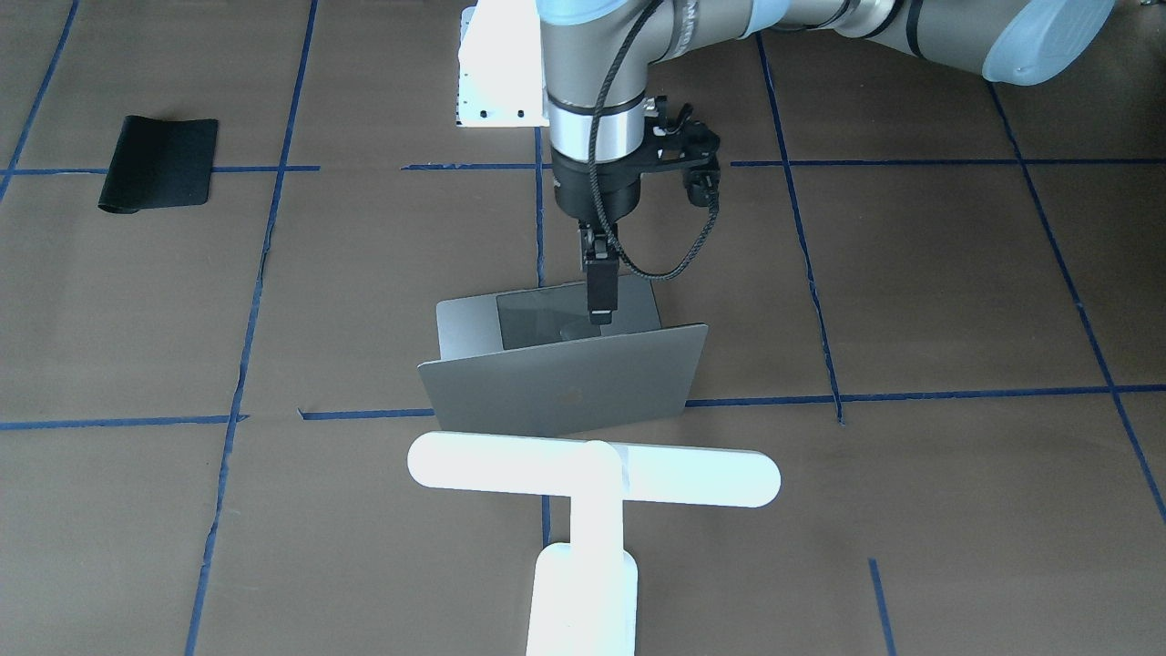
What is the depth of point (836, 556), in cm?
77.2
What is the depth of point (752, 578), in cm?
75.6
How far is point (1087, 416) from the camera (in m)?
0.87
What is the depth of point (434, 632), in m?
0.72
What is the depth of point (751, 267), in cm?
93.9
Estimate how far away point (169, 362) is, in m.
0.84
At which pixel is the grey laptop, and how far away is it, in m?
(584, 357), 0.664 m
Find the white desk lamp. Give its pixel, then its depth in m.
(584, 594), 0.422 m
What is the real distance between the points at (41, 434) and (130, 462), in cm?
12.1
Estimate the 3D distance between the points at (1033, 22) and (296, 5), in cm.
111.4
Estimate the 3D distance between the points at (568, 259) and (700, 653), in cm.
54.3
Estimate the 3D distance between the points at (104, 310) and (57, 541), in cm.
30.4
